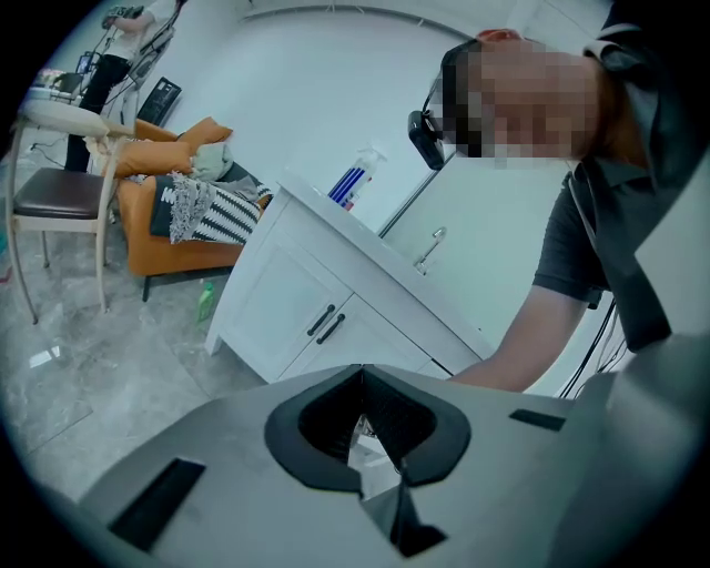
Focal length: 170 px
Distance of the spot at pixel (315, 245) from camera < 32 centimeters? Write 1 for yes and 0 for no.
0

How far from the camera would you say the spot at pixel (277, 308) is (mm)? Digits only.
466

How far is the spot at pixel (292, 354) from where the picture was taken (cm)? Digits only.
49.1

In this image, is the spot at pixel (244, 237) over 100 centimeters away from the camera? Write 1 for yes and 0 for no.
0

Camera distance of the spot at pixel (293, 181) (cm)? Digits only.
35.7

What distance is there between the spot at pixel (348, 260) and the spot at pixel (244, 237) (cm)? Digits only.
66.2

